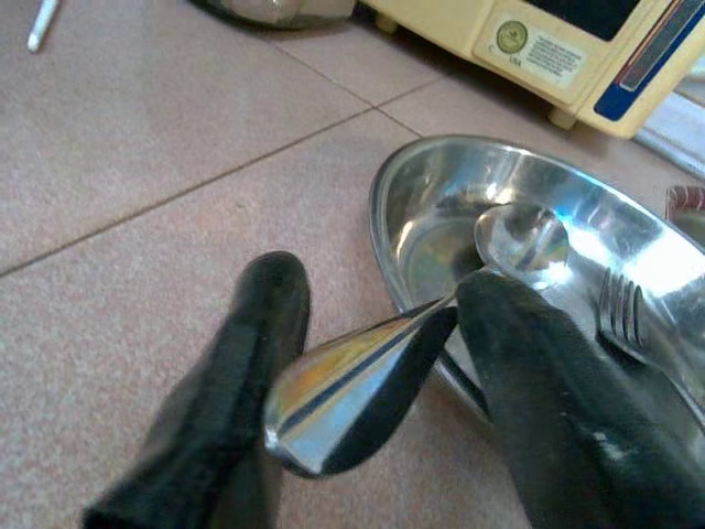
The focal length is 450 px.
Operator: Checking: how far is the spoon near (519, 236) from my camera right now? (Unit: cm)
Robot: 20.2 cm.
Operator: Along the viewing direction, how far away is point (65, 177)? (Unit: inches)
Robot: 5.8 in.
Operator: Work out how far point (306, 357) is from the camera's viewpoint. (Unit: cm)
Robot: 7.5 cm.
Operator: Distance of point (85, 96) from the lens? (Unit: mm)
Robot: 180 mm.
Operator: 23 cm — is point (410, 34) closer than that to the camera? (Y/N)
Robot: N.
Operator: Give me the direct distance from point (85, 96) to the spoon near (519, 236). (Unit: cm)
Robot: 19.4 cm.
